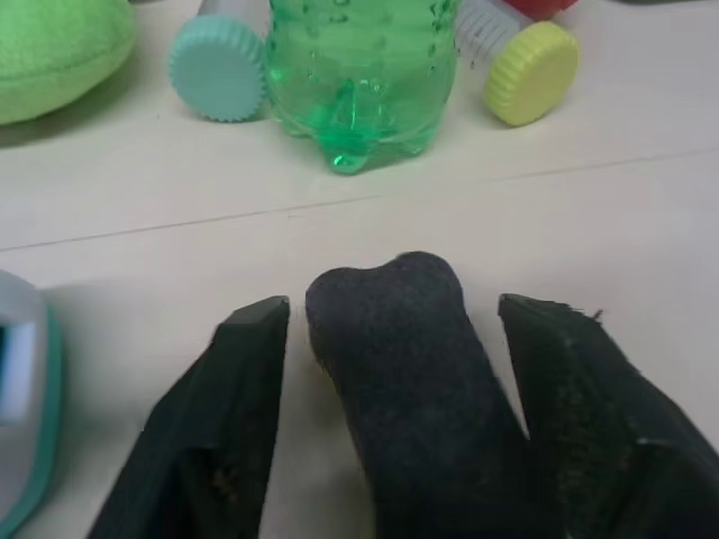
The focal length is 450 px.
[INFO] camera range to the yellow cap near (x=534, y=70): 0.161 m
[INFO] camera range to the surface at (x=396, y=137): 0.159 m
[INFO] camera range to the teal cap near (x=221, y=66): 0.163 m
